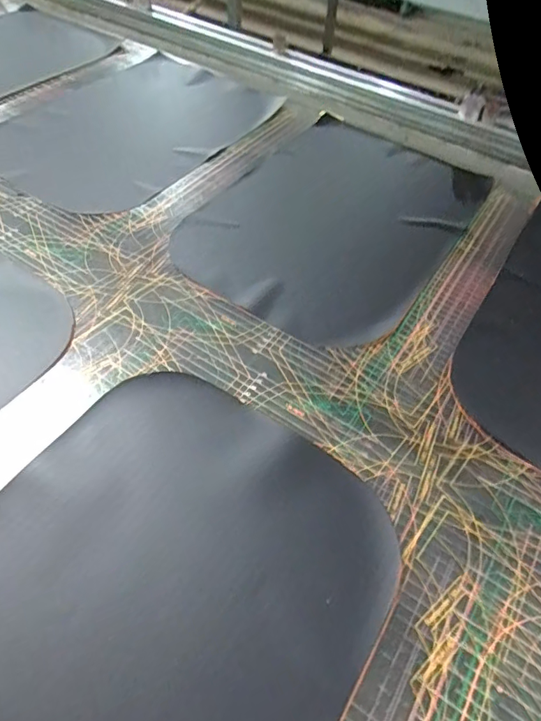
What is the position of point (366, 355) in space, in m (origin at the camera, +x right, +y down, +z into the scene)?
(0.107, -0.005, 0.530)

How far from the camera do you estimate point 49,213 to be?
0.638 m

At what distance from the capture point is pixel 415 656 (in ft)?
1.191

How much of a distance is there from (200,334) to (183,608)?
0.277 meters

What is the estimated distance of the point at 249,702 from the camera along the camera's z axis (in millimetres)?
344

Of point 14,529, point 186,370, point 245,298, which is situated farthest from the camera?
point 245,298

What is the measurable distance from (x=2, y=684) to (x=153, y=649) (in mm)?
105

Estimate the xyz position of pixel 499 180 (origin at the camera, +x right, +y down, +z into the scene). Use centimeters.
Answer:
(35.6, -27.9, 74.1)

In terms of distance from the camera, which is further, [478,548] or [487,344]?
[487,344]

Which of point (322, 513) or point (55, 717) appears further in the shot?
point (322, 513)

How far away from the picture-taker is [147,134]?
82.9 centimetres

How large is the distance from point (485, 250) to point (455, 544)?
40.3 cm

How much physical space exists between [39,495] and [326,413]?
0.276 m

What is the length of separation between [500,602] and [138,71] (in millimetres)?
978

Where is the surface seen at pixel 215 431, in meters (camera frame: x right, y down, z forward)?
(-0.052, 0.068, 0.456)

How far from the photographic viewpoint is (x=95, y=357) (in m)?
0.511

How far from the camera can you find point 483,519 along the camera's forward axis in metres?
0.430

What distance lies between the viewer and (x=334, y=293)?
22.69 inches

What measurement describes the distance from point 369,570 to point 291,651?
3.44 inches

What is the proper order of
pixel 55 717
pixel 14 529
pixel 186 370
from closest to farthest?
pixel 55 717 → pixel 14 529 → pixel 186 370

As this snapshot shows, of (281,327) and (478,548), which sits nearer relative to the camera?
(478,548)

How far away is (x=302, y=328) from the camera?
1.788 feet

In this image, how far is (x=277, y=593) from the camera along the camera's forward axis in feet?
1.260
